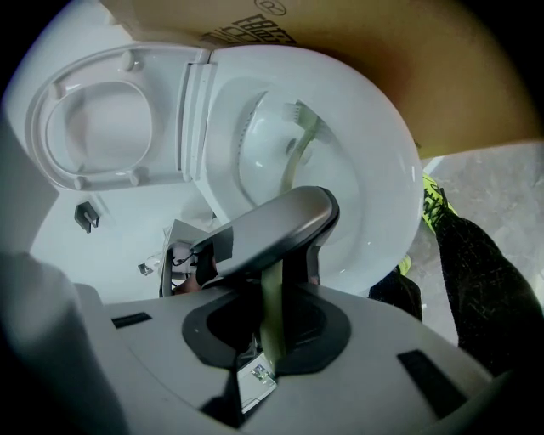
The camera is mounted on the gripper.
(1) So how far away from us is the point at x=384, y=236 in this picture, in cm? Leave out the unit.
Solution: 9.3
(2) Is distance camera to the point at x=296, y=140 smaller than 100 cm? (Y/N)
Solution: Y
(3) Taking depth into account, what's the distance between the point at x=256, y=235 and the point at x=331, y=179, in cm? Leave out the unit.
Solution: 32.5
